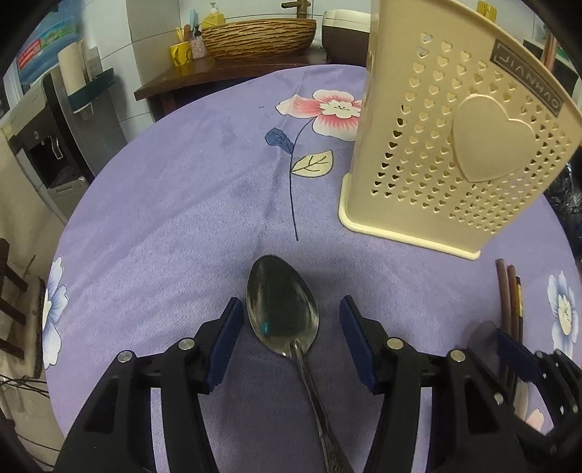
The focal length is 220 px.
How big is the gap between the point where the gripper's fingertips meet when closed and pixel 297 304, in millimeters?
19

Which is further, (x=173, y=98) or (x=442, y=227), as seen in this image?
(x=173, y=98)

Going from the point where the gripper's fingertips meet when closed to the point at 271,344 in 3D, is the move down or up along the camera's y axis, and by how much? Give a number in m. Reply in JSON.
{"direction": "down", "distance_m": 0.018}

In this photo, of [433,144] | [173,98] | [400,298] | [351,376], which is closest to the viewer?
[433,144]

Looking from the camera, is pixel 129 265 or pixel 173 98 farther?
pixel 173 98

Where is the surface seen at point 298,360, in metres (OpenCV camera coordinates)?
(0.003, 0.061, 0.107)

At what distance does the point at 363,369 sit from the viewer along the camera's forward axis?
7.4 cm

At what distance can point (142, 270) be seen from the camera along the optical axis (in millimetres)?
133

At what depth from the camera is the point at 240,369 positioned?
0.346ft

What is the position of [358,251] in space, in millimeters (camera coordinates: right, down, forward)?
(45, 5, 146)

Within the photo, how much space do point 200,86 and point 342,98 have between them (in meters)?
0.53

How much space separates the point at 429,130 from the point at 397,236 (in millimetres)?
85

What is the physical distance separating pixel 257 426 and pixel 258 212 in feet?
0.46

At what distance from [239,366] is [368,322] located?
0.07 m

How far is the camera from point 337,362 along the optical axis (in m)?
0.11

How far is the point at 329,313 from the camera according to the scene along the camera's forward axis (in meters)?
0.12

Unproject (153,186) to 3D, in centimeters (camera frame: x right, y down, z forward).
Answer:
(-13.2, -5.5, 17.8)

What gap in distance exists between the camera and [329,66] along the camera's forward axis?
1.037 ft

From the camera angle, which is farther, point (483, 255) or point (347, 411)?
point (483, 255)

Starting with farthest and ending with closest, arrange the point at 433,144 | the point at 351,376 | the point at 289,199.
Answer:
the point at 289,199, the point at 351,376, the point at 433,144

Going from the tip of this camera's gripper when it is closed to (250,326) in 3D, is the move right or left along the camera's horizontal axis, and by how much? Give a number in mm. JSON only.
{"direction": "left", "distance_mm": 23}

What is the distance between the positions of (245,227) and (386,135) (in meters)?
0.11

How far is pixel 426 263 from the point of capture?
14.2 cm

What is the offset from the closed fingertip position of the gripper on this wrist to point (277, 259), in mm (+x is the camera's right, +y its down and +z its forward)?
(-7, -27, -9)

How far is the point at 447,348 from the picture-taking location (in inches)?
4.26

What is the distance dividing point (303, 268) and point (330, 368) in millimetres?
63

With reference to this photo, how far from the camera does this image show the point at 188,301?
124mm
